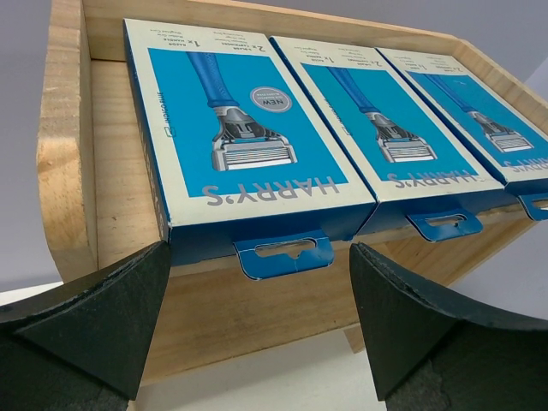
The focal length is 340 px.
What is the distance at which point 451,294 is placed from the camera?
0.294 feet

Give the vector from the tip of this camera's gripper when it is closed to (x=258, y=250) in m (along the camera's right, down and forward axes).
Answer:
(-0.002, 0.003, 0.017)

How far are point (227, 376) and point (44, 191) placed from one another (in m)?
0.497

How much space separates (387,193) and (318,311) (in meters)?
0.260

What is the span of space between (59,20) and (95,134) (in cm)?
6.4

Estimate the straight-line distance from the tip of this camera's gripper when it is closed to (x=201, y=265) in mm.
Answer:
39

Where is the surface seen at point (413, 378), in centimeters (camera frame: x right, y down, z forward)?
(3.6, 4.3, 8.5)

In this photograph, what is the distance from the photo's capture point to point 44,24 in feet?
0.910

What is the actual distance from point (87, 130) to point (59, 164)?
0.055 m

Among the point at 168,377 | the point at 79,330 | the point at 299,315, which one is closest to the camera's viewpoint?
the point at 79,330

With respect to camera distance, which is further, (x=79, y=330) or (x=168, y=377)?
(x=168, y=377)

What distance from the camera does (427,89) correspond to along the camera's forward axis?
0.299m

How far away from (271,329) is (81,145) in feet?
0.994

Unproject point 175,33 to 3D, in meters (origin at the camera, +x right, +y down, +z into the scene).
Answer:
(-0.070, -0.126, 0.240)

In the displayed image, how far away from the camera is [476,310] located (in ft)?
0.250

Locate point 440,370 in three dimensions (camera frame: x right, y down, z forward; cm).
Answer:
(3.6, 3.5, 7.2)

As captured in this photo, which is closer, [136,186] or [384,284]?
[384,284]

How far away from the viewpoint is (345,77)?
0.270 m

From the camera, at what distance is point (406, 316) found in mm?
89

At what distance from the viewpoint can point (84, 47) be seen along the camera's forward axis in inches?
7.85

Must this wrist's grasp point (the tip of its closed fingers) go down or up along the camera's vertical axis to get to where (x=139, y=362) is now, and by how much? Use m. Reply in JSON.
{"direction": "down", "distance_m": 0.036}

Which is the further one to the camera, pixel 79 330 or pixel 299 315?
pixel 299 315

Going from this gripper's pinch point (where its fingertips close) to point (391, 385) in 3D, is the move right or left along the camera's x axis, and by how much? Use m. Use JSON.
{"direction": "right", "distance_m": 0.040}

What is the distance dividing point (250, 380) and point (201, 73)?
48.8 centimetres

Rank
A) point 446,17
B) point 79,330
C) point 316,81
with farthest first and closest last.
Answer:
point 446,17, point 316,81, point 79,330

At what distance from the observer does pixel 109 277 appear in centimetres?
9.8

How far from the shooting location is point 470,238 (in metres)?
0.381
